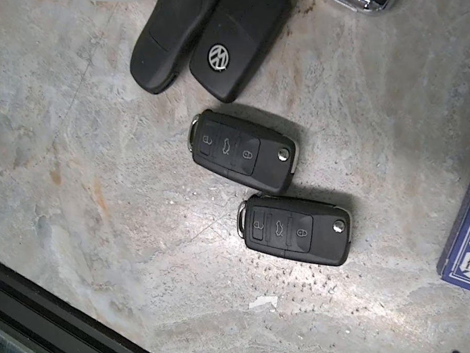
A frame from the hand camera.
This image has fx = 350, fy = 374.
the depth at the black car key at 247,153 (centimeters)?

I'd say 20.5 cm.

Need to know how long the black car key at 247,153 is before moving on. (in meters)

About 0.069 m, I think.

